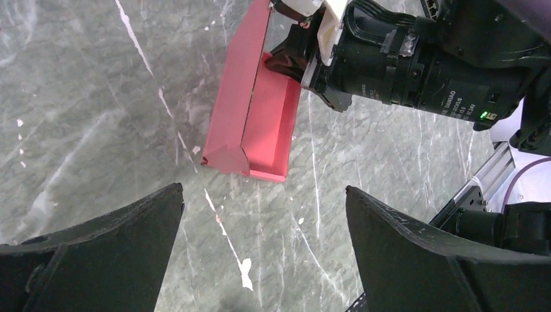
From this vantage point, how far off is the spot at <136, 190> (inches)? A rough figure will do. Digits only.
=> 9
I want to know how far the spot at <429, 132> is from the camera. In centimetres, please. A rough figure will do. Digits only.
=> 47
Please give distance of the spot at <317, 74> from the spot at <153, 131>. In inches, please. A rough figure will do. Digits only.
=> 6
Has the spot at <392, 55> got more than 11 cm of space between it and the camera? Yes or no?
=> Yes.
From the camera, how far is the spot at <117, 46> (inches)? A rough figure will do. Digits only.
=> 9
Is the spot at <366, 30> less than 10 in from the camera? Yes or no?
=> Yes.
